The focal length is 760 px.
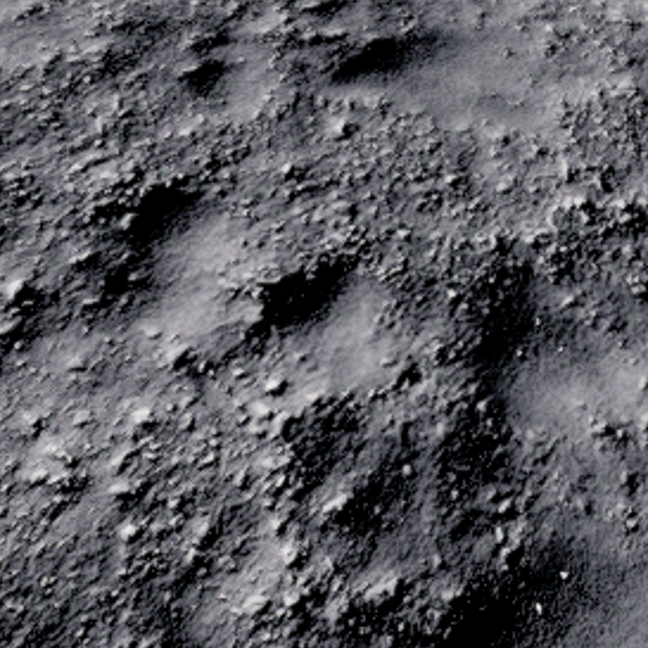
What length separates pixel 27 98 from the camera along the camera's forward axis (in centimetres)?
501

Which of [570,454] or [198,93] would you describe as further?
[198,93]

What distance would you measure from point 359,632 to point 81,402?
1675 millimetres

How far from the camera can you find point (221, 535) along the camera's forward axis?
3.61 m

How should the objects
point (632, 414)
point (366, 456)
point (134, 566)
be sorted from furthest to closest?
point (632, 414) > point (366, 456) > point (134, 566)

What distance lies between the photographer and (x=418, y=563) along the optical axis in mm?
3619

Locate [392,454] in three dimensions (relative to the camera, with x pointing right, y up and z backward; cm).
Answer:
(35, -61, -389)

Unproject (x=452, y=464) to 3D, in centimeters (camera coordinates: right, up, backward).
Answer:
(65, -66, -389)

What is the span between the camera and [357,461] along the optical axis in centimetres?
385

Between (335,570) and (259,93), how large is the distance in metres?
3.25

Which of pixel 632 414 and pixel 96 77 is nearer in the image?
pixel 632 414

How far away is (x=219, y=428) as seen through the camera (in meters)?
3.88

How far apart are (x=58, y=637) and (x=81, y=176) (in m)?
2.56

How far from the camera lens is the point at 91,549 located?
11.6ft

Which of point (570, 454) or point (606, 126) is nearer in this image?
point (570, 454)

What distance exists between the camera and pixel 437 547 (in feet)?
12.0

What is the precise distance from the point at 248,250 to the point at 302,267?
0.34 metres

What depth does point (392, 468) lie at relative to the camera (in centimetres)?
385

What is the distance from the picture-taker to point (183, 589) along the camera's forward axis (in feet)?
11.4

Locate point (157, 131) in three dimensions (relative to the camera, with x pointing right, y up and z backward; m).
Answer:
(-1.09, 1.29, -4.96)

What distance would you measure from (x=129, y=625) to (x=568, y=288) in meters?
2.94

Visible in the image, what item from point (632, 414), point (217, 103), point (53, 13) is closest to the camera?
point (632, 414)

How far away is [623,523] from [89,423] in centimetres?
262
